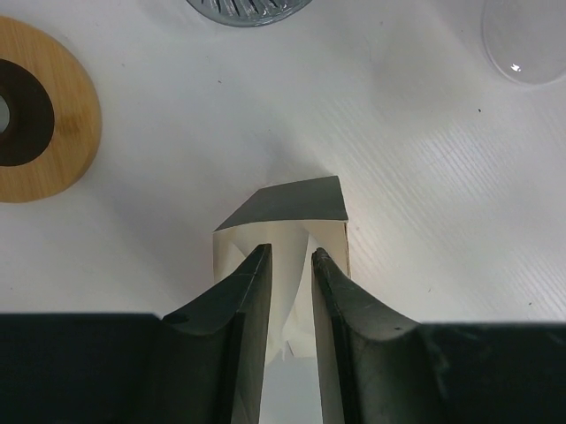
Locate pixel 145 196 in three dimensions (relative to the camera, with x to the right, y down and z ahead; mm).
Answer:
(-104, -12, 253)

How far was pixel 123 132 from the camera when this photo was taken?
0.797 feet

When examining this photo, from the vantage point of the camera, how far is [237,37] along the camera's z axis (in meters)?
0.235

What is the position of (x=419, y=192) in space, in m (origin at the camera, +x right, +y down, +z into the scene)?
(0.101, -0.016, 0.263)

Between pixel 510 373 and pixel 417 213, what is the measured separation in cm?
25.1

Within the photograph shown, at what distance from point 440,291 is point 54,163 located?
12.03 inches

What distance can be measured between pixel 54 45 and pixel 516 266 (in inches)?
14.82

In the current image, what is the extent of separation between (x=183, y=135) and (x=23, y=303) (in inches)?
7.15

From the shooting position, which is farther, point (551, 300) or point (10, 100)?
point (551, 300)

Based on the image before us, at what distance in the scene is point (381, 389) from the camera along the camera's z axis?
0.043m

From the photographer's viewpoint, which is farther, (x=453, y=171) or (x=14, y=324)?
(x=453, y=171)

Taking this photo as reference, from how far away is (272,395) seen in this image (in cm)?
28.5

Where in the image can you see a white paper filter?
(290, 237)

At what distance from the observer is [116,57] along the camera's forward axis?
23.3cm

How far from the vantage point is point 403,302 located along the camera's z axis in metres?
0.281

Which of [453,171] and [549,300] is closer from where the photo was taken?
[453,171]

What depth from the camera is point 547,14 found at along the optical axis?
0.242 metres

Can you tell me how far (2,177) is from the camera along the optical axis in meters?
0.234
